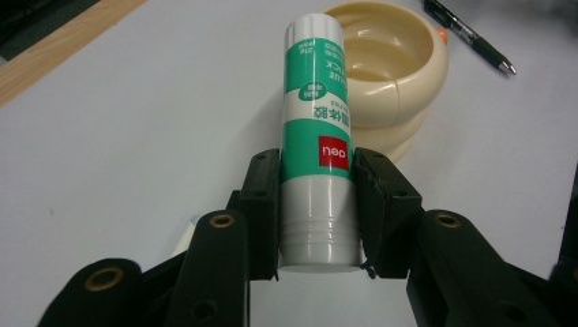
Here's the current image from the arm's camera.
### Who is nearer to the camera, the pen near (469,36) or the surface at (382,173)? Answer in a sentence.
Between the surface at (382,173) and the pen near (469,36), the nearer to the camera turns out to be the surface at (382,173).

